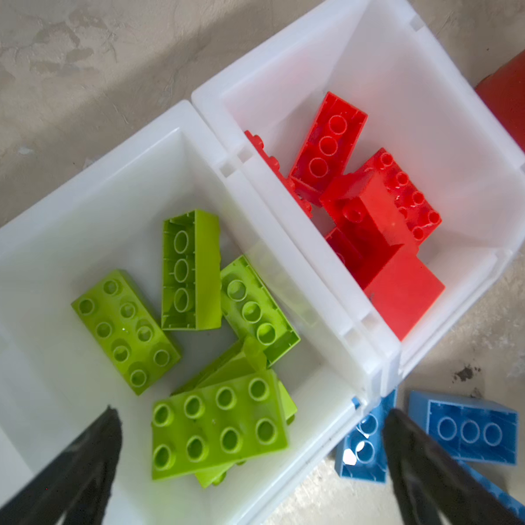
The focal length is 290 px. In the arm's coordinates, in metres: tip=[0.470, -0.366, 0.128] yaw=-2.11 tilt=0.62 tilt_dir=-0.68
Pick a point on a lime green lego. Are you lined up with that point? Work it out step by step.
Lime green lego: at (217, 425)
Going straight down, the gripper lands at: (240, 385)
Error right in the image ≈ -0.010 m
Error up in the image ≈ -0.016 m
Image right, in the arm's axes = (cos(yaw), sin(yaw)) = (cos(-2.11), sin(-2.11)) = (-0.513, -0.858)
Image up, in the arm's axes = (-sin(yaw), cos(yaw)) = (0.858, -0.513)
Move = error right × image right + error up × image up = -0.010 × (-0.513, -0.858) + (-0.016) × (0.858, -0.513) = (-0.009, 0.017) m
Goal = tip + move = (0.470, -0.366) + (-0.009, 0.017) = (0.461, -0.349) m
Length of the move = √((-0.009)² + 0.017²) = 0.019 m
Lined up (within 0.02 m)? 0.019 < 0.02, so yes
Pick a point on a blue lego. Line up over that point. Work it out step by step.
Blue lego: at (474, 427)
Going straight down, the gripper lands at: (240, 385)
Error right in the image ≈ 0.156 m
Error up in the image ≈ -0.041 m
Image right, in the arm's axes = (cos(yaw), sin(yaw)) = (cos(-2.11), sin(-2.11)) = (-0.513, -0.858)
Image up, in the arm's axes = (-sin(yaw), cos(yaw)) = (0.858, -0.513)
Move = error right × image right + error up × image up = 0.156 × (-0.513, -0.858) + (-0.041) × (0.858, -0.513) = (-0.115, -0.113) m
Goal = tip + move = (0.470, -0.366) + (-0.115, -0.113) = (0.355, -0.479) m
Length of the move = √((-0.115)² + (-0.113)²) = 0.161 m
Lined up to begin with (within 0.02 m)? 0.161 ≥ 0.02, so no
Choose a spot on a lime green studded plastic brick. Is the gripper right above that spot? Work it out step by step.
Lime green studded plastic brick: at (112, 309)
Going straight down, the gripper lands at: (240, 385)
Error right in the image ≈ -0.071 m
Error up in the image ≈ 0.032 m
Image right, in the arm's axes = (cos(yaw), sin(yaw)) = (cos(-2.11), sin(-2.11)) = (-0.513, -0.858)
Image up, in the arm's axes = (-sin(yaw), cos(yaw)) = (0.858, -0.513)
Move = error right × image right + error up × image up = -0.071 × (-0.513, -0.858) + 0.032 × (0.858, -0.513) = (0.064, 0.045) m
Goal = tip + move = (0.470, -0.366) + (0.064, 0.045) = (0.534, -0.321) m
Length of the move = √(0.064² + 0.045²) = 0.078 m
Lined up (within 0.02 m)? 0.078 ≥ 0.02, so no
